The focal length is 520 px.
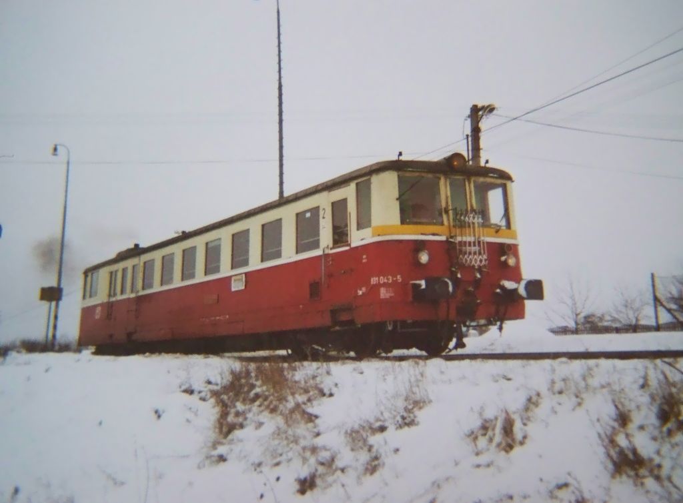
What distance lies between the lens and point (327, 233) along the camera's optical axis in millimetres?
8797

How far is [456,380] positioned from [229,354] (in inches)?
402

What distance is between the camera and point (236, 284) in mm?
10859

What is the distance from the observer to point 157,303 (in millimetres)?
13734

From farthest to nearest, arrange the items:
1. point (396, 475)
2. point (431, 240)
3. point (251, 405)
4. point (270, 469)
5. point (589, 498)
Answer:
point (431, 240) → point (251, 405) → point (270, 469) → point (396, 475) → point (589, 498)

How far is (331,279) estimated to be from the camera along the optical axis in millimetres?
8516

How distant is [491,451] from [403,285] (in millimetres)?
4019

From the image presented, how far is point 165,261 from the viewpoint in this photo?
13953 millimetres

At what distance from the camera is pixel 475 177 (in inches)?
344

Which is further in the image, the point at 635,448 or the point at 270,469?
the point at 270,469

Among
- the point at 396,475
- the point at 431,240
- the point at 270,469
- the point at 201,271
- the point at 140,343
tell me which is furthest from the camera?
the point at 140,343

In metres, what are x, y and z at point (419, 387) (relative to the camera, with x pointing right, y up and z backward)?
(0.76, -1.31, -5.02)

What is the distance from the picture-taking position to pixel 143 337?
46.6 feet

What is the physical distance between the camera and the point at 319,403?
5.54 m

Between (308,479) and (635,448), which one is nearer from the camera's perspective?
(635,448)

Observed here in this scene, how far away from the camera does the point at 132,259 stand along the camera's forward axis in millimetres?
15609

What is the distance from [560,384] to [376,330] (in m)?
4.03

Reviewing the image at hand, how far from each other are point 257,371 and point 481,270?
375cm

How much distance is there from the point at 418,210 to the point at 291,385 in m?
3.52

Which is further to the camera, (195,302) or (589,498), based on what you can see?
(195,302)

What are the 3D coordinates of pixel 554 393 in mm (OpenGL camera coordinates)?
(1725, -1153, -4211)

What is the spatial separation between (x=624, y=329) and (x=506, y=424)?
21.0 metres

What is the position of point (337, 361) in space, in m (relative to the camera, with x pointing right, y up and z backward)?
(-0.06, -1.61, -7.59)
